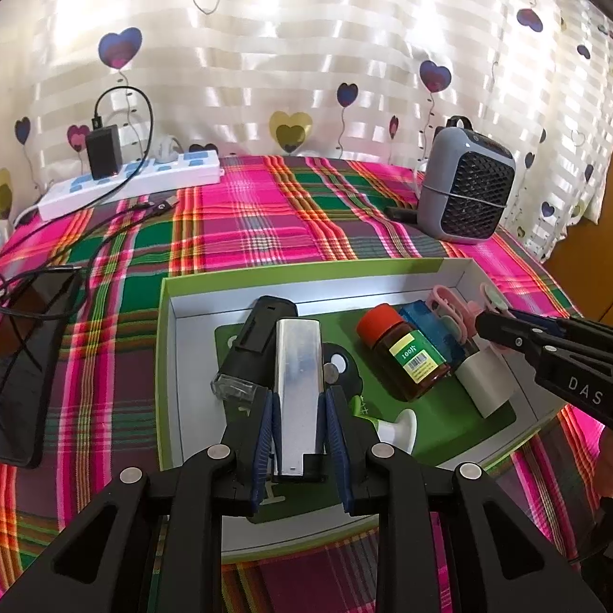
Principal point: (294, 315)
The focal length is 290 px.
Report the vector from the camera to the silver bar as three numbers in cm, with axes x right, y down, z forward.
0.1, 0.8, 13.7

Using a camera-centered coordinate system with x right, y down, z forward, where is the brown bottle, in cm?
6.2, 2.4, 14.2

